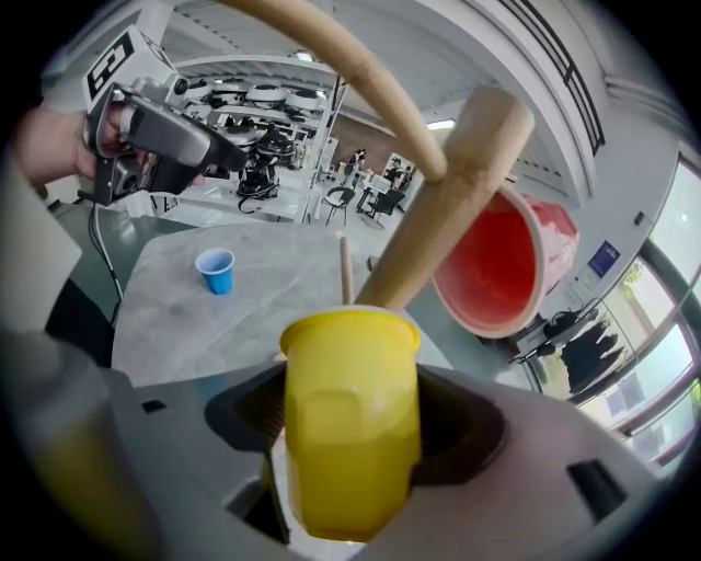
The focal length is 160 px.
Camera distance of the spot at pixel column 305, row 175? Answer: 115.5 cm
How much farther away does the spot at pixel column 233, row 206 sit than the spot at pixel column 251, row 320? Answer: 94.0 cm
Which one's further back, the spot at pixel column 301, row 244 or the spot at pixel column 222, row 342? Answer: the spot at pixel column 301, row 244
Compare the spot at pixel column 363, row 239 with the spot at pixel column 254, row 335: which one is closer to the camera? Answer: the spot at pixel column 254, row 335
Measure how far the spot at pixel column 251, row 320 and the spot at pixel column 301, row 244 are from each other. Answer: 30.4 cm
